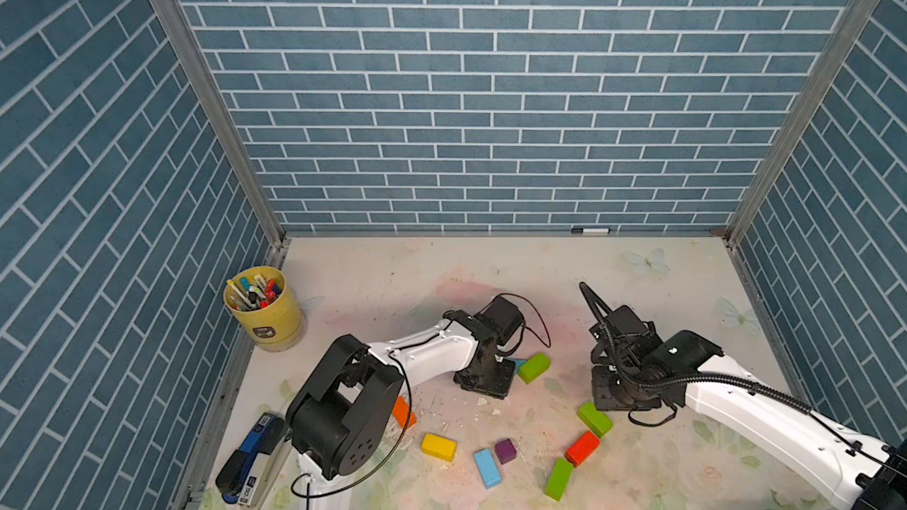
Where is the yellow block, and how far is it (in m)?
(443, 448), 0.871 m
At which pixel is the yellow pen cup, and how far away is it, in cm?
(259, 296), 97.7 cm
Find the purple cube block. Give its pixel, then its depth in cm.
(506, 452), 86.3 cm
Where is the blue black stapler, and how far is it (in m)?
(246, 477), 0.813 m
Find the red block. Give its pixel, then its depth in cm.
(577, 454), 85.7 cm
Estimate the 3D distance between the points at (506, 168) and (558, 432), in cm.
59.2
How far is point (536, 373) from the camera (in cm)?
95.7
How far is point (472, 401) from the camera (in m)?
0.947
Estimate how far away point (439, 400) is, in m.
0.946
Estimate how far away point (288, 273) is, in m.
1.159
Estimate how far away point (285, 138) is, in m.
1.057
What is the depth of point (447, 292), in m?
1.122
